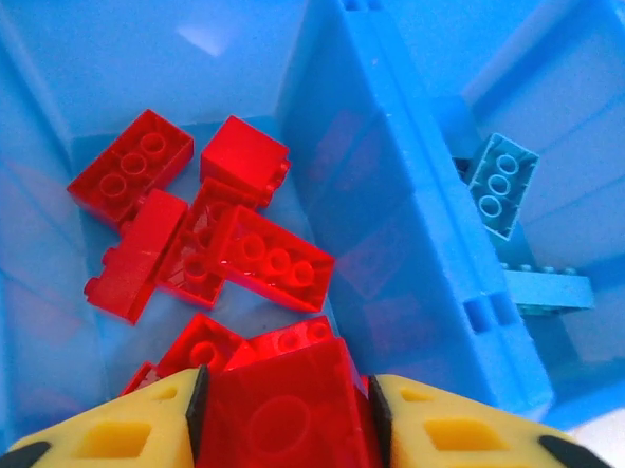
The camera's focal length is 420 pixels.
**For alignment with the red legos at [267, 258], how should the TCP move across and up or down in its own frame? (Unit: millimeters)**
left 12, down 26

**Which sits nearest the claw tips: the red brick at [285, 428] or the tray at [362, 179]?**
red brick

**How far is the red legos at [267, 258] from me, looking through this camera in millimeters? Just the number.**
208

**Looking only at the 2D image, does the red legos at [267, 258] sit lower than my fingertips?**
no

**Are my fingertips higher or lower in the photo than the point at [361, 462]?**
higher

